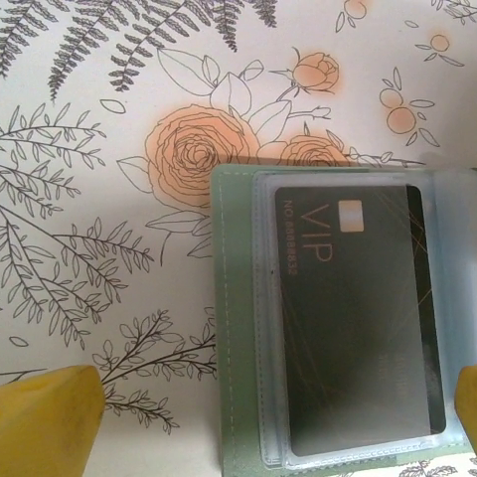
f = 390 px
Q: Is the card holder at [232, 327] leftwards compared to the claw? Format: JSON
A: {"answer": true}
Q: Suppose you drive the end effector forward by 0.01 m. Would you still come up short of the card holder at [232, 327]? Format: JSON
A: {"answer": true}
